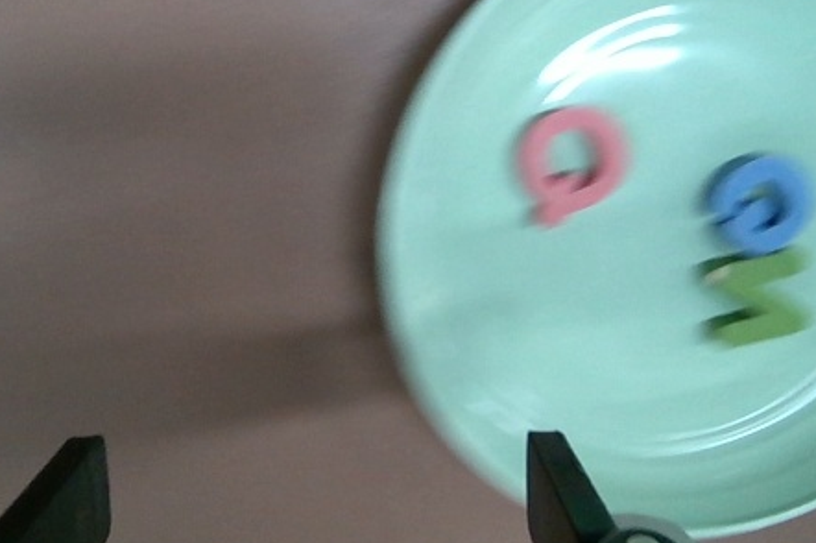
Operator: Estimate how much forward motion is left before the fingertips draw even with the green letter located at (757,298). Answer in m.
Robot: 0.067 m
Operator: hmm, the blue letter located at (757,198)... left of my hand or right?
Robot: right
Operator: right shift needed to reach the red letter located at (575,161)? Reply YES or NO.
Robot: YES
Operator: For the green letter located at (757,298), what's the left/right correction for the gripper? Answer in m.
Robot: right by 0.139 m
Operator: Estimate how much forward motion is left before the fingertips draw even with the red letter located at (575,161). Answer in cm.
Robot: 6.3 cm
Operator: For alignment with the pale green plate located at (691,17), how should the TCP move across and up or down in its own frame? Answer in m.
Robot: right by 0.109 m; up by 0.104 m
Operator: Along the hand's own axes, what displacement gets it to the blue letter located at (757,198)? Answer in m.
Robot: right by 0.136 m; up by 0.048 m; forward by 0.066 m
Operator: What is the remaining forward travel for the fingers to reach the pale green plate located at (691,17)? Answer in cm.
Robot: 6.0 cm
